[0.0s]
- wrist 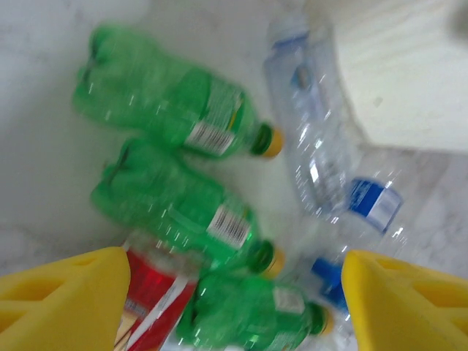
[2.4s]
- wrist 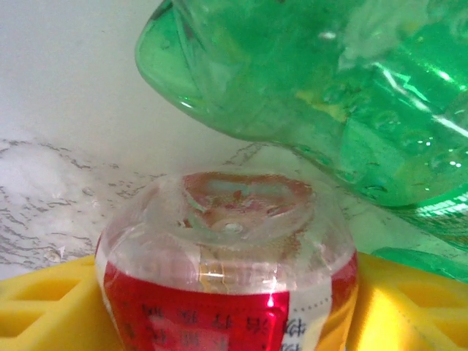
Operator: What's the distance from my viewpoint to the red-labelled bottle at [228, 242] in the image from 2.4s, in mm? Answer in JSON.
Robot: {"value_mm": 64}
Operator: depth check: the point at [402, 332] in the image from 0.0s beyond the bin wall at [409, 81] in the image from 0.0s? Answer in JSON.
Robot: {"value": false}
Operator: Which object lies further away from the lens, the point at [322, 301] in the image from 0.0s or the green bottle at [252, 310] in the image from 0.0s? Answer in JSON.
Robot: {"value": "point at [322, 301] in the image from 0.0s"}
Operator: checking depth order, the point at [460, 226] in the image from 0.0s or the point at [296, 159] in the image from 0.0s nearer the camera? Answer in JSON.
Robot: {"value": "point at [296, 159] in the image from 0.0s"}
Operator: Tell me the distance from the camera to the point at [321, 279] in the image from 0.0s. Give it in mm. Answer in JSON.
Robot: {"value_mm": 300}
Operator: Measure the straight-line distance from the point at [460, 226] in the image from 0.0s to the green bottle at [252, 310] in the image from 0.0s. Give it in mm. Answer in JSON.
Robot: {"value_mm": 455}
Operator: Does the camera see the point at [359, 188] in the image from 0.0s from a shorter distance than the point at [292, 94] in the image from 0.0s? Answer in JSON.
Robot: {"value": false}
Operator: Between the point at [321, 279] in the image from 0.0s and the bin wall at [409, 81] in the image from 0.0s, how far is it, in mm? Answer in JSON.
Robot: {"value_mm": 205}
